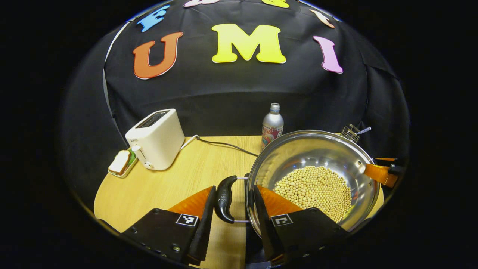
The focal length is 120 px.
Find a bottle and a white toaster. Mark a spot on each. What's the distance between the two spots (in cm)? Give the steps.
Bottle: at (271, 124), depth ~ 29.9 cm
White toaster: at (157, 138), depth ~ 27.6 cm
Offset across the image ~ 31.4 cm
Depth offset = 29.9 - 27.6 = 2.3 cm
Distance = sqrt(offset across the image**2 + depth offset**2) = sqrt(31.4**2 + 2.3**2) = 31.5 cm
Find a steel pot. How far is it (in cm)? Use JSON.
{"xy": [313, 149], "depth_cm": 22.3}
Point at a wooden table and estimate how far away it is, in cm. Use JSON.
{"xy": [167, 186], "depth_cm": 26.5}
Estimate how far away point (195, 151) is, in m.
0.401
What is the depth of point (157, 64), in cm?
36.7
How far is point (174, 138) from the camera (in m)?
0.374
